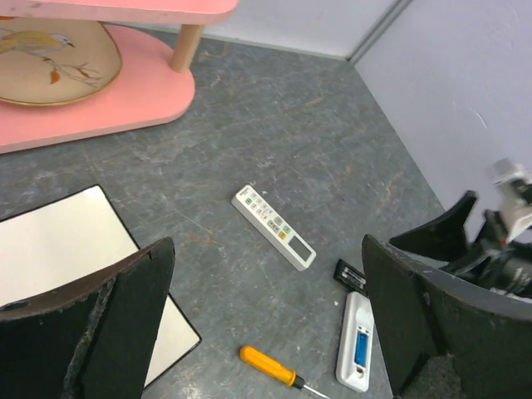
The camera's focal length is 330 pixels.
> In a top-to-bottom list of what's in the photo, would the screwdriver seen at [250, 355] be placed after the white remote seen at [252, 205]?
Yes.
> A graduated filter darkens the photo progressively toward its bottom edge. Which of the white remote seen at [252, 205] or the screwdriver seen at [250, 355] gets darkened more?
The screwdriver.
